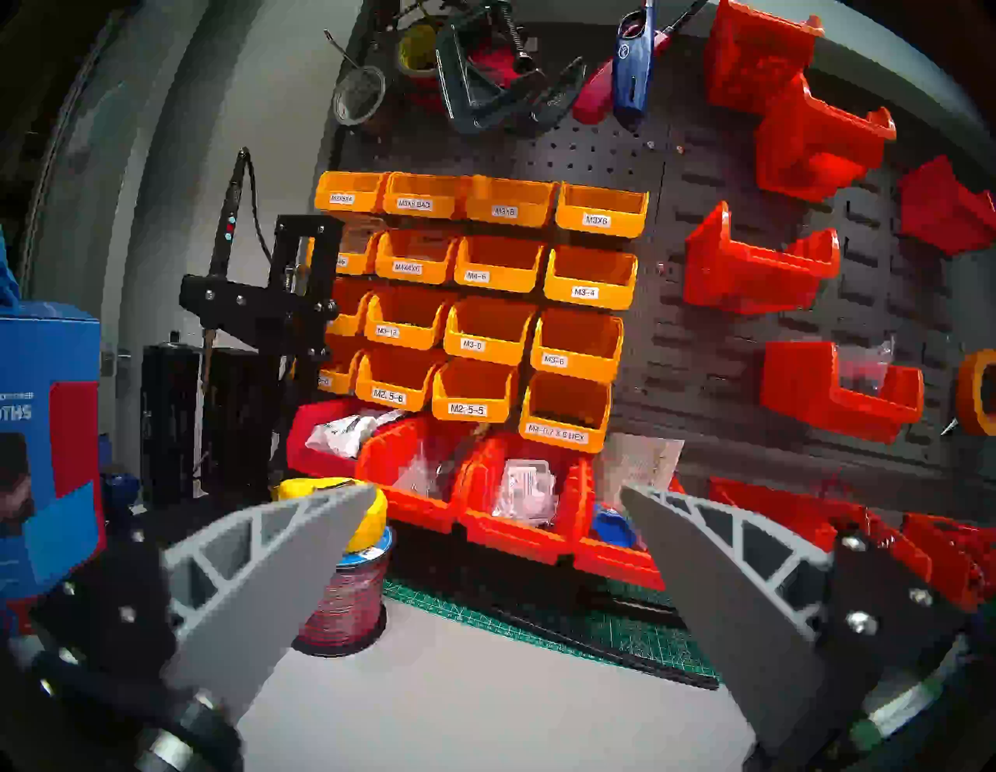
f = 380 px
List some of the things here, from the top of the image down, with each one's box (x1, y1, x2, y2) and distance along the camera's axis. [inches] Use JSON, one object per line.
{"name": "red plastic bin", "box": [756, 73, 896, 202], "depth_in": 11.2}
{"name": "yellow object", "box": [314, 171, 388, 212], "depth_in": 17.5}
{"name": "yellow object", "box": [466, 175, 556, 228], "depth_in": 15.4}
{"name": "yellow object", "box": [556, 183, 649, 239], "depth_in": 14.8}
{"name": "red plastic bin", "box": [684, 201, 840, 314], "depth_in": 11.8}
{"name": "yellow object", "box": [375, 230, 459, 284], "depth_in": 17.9}
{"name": "yellow object", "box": [454, 236, 546, 293], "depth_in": 17.8}
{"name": "yellow object", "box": [544, 245, 638, 310], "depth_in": 17.4}
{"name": "yellow object", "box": [444, 297, 537, 366], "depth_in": 18.4}
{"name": "yellow object", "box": [530, 308, 624, 384], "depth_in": 17.9}
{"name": "red plastic bin", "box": [761, 341, 924, 443], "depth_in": 12.9}
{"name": "yellow object", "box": [432, 358, 518, 423], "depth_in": 18.4}
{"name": "yellow object", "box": [519, 372, 612, 454], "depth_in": 18.0}
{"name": "red plastic bin", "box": [353, 415, 475, 533], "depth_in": 14.2}
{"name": "red plastic bin", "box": [454, 433, 595, 565], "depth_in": 13.3}
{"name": "yellow object", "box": [274, 477, 388, 553], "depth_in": 11.4}
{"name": "red wire spool", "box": [292, 526, 395, 657], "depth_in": 11.1}
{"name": "green cutting mat", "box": [383, 579, 719, 679], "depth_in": 13.6}

